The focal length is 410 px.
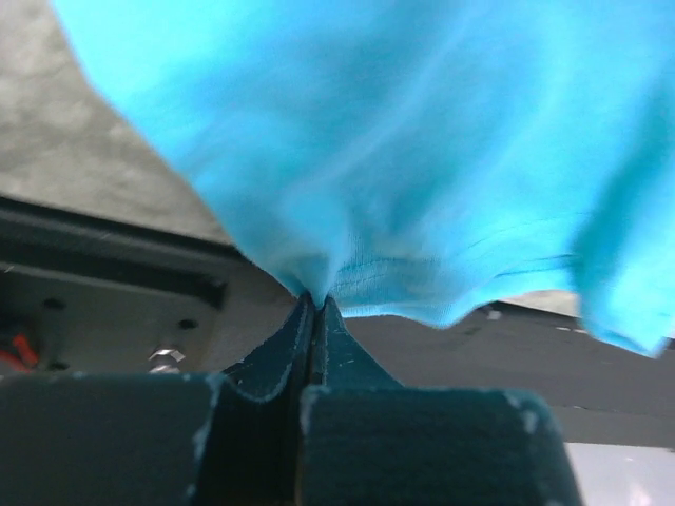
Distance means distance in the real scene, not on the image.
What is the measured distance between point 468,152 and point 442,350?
0.10m

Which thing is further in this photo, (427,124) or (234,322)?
(234,322)

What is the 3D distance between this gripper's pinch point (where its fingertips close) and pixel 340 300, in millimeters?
9

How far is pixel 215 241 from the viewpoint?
129 millimetres

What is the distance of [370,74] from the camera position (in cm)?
9.6

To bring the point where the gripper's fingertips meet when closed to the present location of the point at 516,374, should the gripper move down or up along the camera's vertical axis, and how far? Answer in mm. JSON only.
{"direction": "down", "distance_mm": 44}

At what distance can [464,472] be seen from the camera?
29mm

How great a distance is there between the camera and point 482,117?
0.347 ft

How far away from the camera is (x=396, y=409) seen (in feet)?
0.10

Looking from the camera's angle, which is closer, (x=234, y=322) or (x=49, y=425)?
(x=49, y=425)

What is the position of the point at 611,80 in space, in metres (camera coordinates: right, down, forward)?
(0.070, -0.045, 0.104)

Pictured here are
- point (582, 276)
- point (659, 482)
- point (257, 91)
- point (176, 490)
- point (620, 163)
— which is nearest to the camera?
point (176, 490)

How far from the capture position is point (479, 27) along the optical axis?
9.1 cm

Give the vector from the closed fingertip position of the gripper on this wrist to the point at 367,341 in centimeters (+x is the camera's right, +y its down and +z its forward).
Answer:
(1.9, 1.9, 2.7)

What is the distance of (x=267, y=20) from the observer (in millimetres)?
86

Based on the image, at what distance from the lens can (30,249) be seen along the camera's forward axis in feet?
0.40

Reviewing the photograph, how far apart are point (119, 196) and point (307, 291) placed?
0.06 m

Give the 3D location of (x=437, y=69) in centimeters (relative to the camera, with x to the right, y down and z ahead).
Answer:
(2.4, -4.4, 9.7)

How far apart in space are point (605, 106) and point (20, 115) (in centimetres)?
14.6

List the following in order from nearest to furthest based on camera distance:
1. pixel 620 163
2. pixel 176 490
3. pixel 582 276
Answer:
pixel 176 490, pixel 620 163, pixel 582 276

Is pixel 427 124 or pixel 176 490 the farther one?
pixel 427 124

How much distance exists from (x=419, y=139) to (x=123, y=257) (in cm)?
9.6

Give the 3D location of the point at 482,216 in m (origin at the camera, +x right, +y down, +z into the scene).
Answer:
(0.046, -0.012, 0.130)

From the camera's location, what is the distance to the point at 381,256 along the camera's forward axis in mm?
137

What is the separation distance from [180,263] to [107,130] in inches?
1.86

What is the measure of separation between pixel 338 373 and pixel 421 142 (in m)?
0.07

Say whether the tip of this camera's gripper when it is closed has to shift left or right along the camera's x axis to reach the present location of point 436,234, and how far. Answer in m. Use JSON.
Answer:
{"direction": "right", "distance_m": 0.038}
